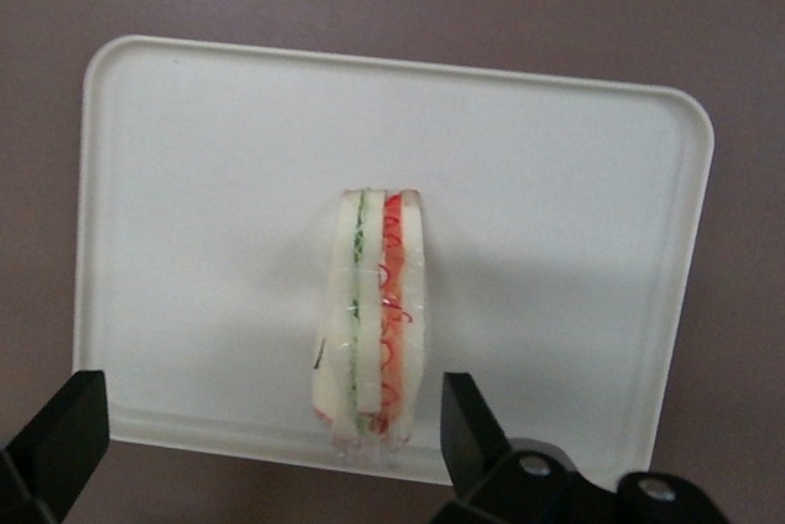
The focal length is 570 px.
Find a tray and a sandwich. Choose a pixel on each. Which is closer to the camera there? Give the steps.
Tray: at (202, 176), depth ≈ 36.2 cm
Sandwich: at (374, 313), depth ≈ 30.2 cm
Depths: 30.2 < 36.2
Closer: sandwich
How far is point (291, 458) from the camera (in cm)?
38.2
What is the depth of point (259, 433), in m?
0.382
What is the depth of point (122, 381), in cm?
38.5
